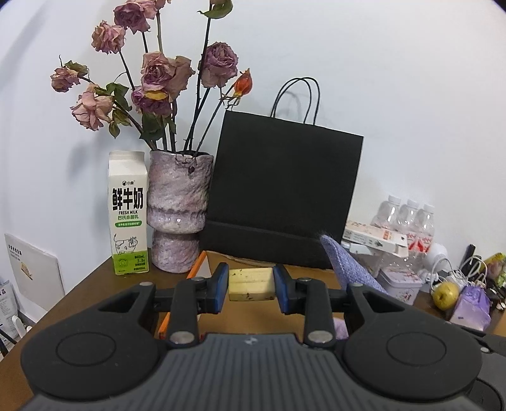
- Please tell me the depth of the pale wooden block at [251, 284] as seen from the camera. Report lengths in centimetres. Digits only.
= 13.5
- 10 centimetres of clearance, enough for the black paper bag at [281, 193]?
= no
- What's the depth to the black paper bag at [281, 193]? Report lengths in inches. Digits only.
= 15.9
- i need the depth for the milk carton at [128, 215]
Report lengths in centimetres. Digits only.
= 37.8
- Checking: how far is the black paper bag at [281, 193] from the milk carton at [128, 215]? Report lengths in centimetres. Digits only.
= 27.3
